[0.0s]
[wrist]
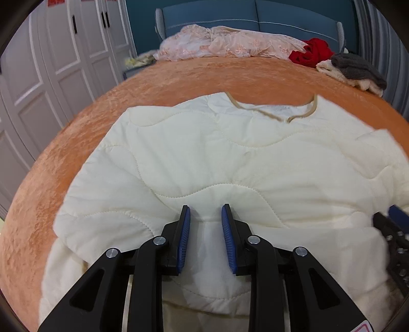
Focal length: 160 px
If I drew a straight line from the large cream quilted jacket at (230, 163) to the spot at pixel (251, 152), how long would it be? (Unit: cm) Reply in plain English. About 2.2cm.
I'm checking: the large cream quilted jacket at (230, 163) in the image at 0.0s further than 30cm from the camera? no
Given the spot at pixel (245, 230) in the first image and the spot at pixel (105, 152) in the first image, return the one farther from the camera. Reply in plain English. The spot at pixel (105, 152) in the first image, by depth.
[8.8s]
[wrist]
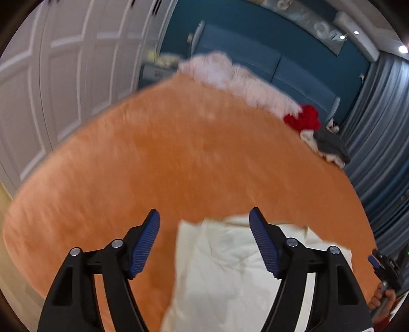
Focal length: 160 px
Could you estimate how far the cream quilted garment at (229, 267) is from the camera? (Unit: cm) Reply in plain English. About 25.0cm from the camera.
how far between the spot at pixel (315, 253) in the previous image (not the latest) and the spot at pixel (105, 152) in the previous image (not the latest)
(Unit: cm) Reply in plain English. Somewhere around 21.9cm.
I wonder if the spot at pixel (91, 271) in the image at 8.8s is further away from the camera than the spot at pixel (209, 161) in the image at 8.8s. no
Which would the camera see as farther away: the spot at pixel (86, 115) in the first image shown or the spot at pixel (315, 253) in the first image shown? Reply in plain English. The spot at pixel (86, 115) in the first image shown is more distant.
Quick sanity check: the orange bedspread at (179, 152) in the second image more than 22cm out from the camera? yes
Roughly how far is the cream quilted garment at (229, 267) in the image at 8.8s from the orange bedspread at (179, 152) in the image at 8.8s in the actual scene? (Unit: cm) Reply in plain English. Looks like 33.9cm.
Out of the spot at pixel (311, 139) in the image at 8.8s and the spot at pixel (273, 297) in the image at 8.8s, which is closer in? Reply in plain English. The spot at pixel (273, 297) in the image at 8.8s is nearer.
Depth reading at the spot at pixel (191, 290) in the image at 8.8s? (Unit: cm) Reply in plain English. Close to 20.1cm.
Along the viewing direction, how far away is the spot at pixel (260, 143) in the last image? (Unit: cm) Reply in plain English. The depth is 71.2cm.
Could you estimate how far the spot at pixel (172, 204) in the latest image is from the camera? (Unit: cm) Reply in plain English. I'd estimate 33.7cm.
